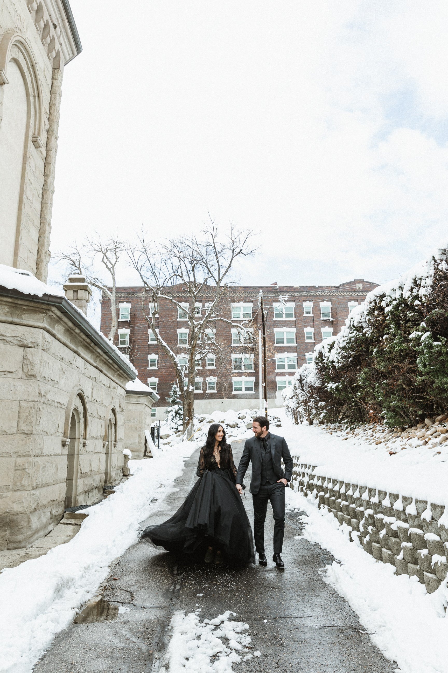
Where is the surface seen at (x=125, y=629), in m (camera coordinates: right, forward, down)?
(-0.84, 4.26, 2.50)

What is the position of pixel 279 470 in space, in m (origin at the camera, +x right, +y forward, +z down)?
(0.74, 6.68, 1.79)

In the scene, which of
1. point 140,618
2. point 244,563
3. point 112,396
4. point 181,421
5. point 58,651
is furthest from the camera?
point 181,421

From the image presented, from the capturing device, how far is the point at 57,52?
12.0 metres

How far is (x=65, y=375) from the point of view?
8.41 meters

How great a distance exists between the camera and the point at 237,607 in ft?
15.6

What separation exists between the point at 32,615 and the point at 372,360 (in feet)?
25.1

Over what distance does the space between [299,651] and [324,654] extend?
0.20m

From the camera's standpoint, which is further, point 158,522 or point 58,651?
point 158,522

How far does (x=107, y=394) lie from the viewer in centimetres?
1263

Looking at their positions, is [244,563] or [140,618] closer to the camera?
[140,618]

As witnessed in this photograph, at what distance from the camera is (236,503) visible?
658 cm

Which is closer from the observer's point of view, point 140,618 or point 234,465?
point 140,618

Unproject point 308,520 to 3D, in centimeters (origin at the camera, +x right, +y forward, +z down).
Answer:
(149, 880, 325)

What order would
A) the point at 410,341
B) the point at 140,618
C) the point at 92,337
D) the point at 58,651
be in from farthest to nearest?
the point at 92,337, the point at 410,341, the point at 140,618, the point at 58,651

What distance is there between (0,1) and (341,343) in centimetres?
978

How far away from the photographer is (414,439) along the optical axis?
7.43 m

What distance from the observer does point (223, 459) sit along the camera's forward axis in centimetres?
703

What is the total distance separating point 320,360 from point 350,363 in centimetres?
301

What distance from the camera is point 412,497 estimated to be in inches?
190

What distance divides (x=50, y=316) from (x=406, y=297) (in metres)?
5.58

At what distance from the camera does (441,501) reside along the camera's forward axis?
13.9 feet

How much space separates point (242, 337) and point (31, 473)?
115 feet
